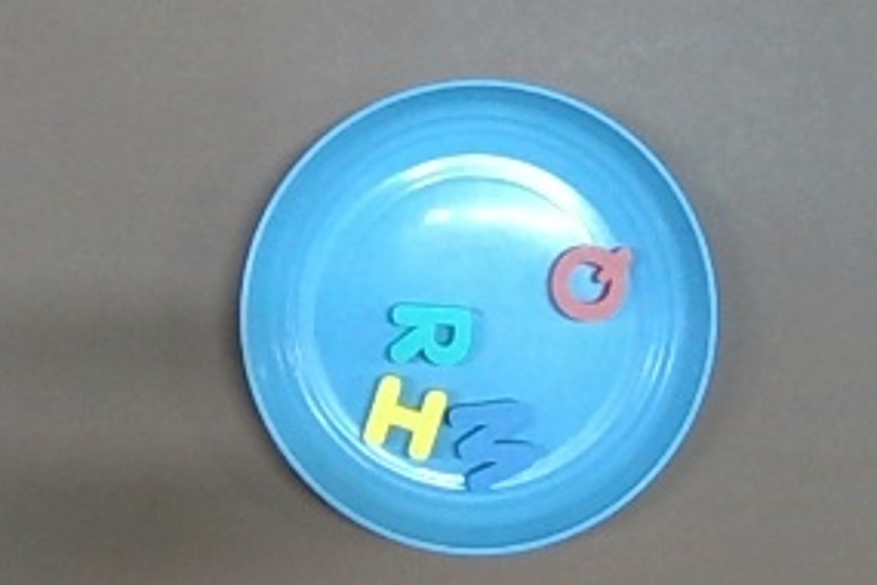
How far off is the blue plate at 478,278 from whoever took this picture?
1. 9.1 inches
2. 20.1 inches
2.
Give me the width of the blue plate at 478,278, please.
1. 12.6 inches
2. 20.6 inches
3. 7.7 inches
3.
